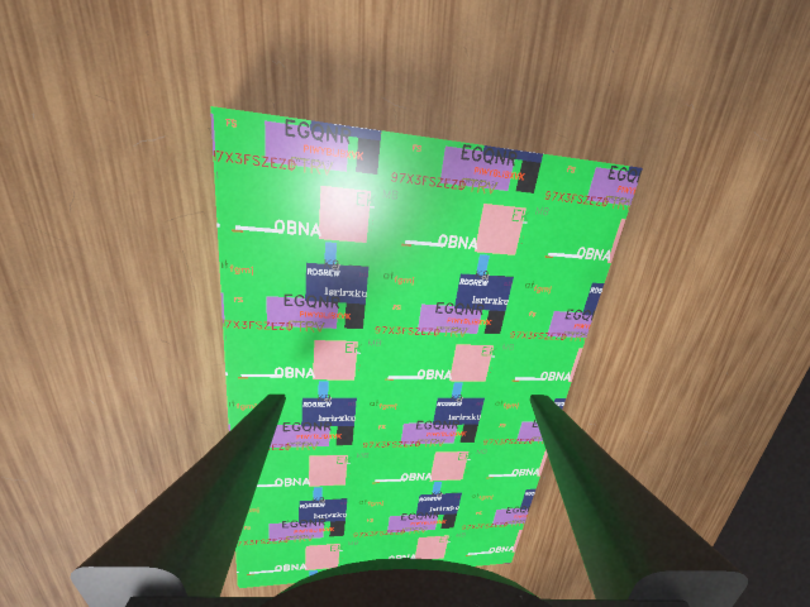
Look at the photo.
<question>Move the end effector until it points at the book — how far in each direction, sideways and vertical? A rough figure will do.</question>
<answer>You'd go 0.00 metres left and 0.02 metres up.</answer>
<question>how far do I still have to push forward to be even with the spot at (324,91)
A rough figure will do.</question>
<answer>Around 0.04 metres forward.</answer>
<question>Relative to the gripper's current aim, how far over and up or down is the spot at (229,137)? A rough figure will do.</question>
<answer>Translate 0.06 metres left and 0.09 metres up.</answer>
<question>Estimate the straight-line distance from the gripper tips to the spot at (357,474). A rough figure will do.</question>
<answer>About 0.06 metres.</answer>
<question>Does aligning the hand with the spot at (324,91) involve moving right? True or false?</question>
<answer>False.</answer>
